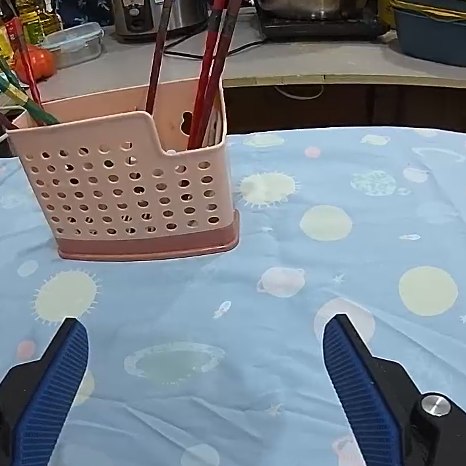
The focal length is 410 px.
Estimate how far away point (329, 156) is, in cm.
47.3
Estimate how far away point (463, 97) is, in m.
0.704
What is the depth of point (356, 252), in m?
0.345
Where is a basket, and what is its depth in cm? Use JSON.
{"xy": [113, 196], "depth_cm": 34.4}
